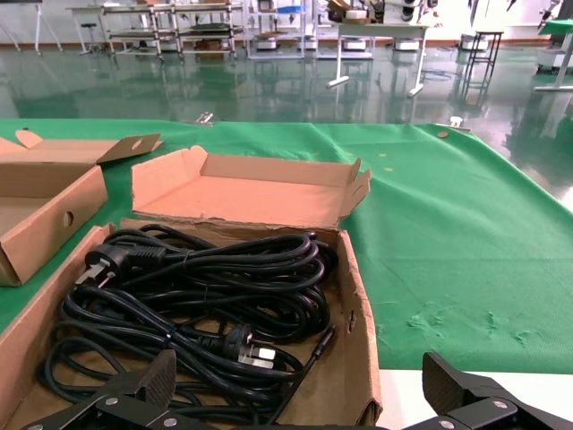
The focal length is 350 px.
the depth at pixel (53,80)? 3881 millimetres
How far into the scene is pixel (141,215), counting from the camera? 382 millimetres
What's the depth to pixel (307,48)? 4376 millimetres
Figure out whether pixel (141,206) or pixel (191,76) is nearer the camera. pixel (141,206)
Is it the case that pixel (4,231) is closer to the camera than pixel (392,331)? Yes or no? no
